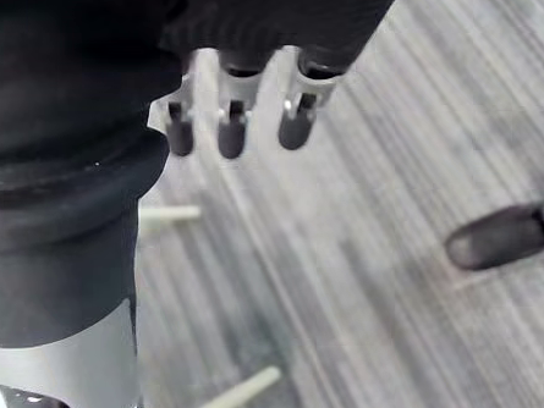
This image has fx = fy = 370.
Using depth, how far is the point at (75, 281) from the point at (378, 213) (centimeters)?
61.4 cm
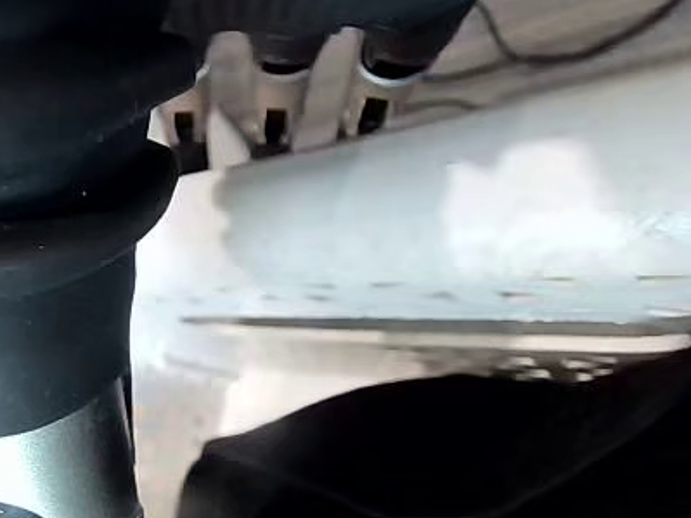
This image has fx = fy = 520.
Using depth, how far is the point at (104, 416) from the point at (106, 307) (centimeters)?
1.6 cm
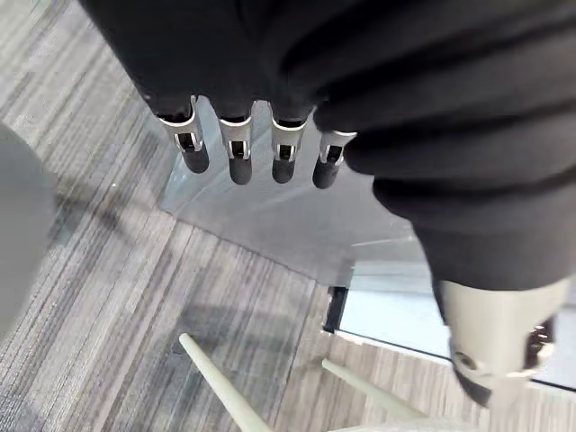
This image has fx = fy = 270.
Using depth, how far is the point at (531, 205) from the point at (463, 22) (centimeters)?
4.4 cm
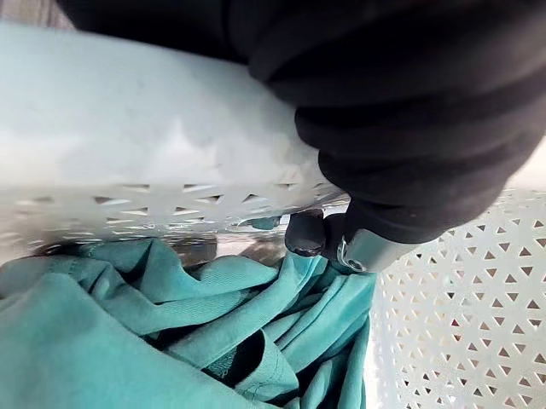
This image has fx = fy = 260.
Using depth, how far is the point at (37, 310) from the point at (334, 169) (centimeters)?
10.8 cm
